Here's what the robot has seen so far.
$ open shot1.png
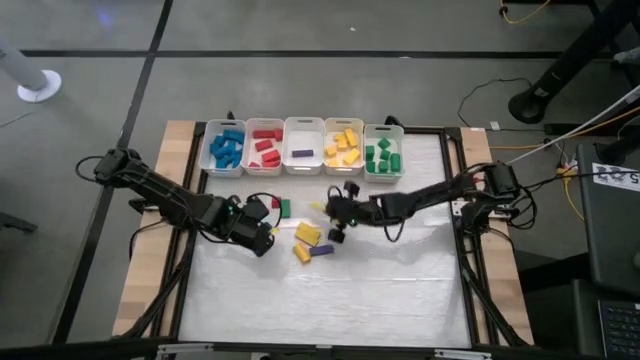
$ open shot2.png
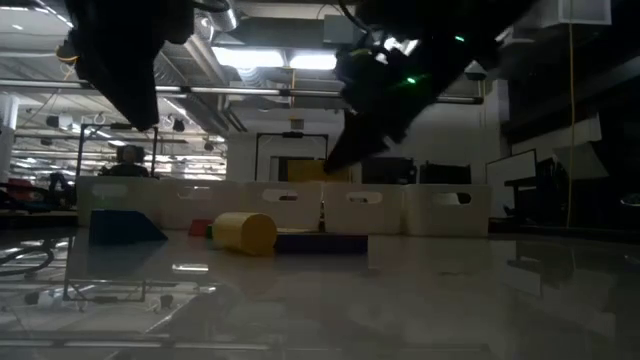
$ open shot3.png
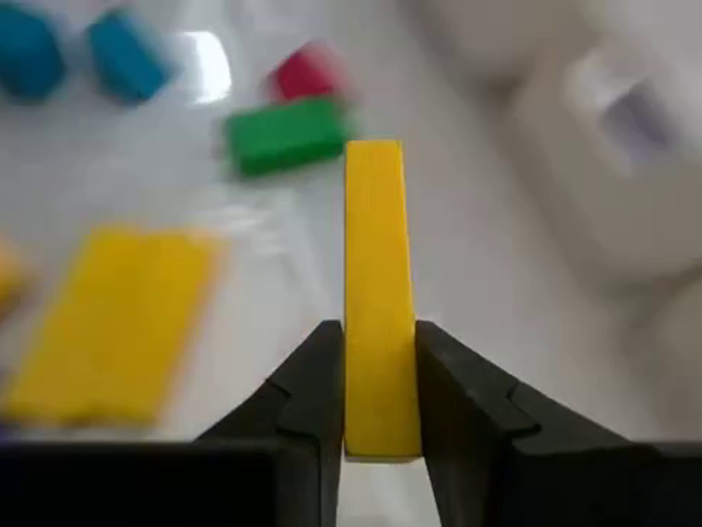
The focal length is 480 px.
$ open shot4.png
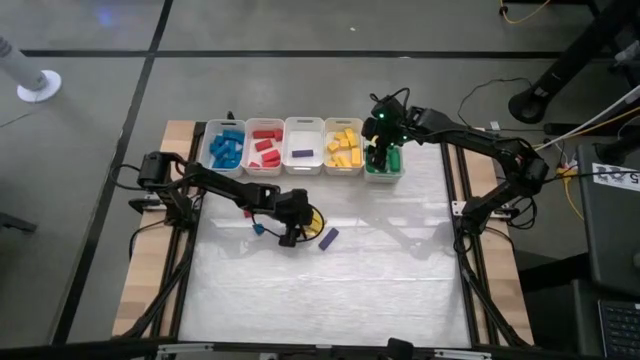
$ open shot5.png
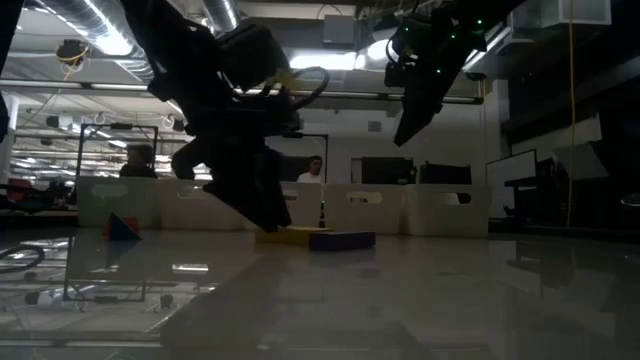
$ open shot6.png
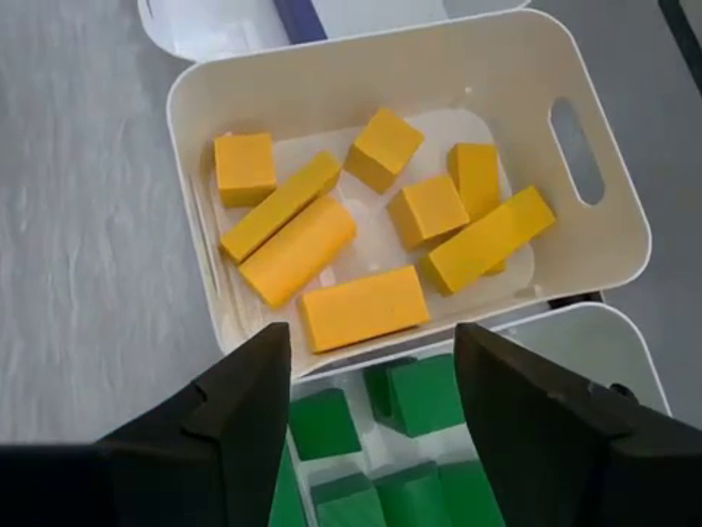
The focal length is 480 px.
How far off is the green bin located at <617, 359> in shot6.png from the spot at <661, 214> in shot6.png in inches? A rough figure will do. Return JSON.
{"estimate_in": 50}
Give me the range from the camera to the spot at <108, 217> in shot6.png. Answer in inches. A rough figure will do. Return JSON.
{"estimate_in": 10}
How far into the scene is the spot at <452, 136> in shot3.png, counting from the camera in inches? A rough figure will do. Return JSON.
{"estimate_in": 10}
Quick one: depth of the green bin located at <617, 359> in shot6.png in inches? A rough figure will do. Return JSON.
{"estimate_in": 9}
